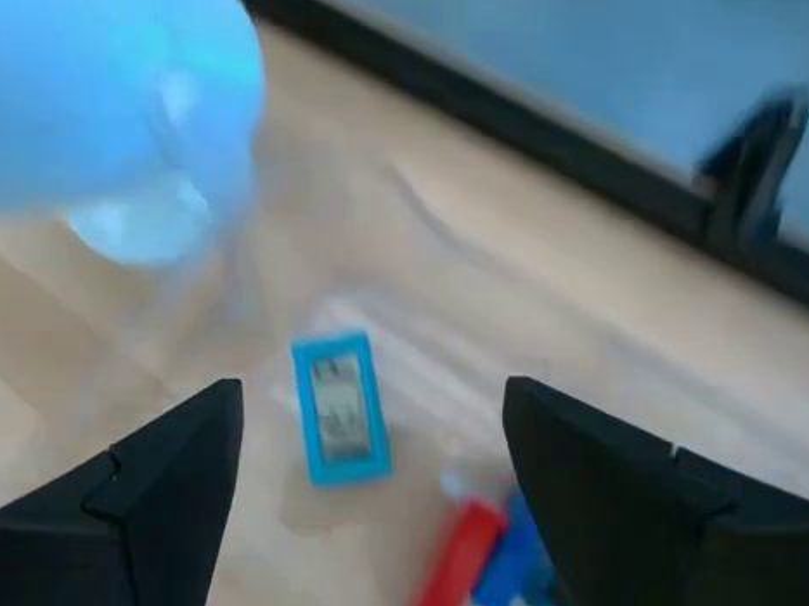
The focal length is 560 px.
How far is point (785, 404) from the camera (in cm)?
24.3
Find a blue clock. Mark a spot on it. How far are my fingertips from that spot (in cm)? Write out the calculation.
Where the fingertips would meet: pixel (381, 404), depth ≈ 10.9 cm
Blue clock: pixel (342, 409), depth ≈ 24.8 cm
Ahead = object depth − fingertip depth = 24.8 − 10.9 = 13.9 cm
Right of the fingertips ≈ -0.4 cm
Down from the fingertips ≈ 2.6 cm
Distance = √(ahead² + right² + down²) = √(13.9² + (-0.4)² + 2.6²) = 14.1 cm
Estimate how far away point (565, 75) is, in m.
0.293
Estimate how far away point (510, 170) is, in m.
0.284
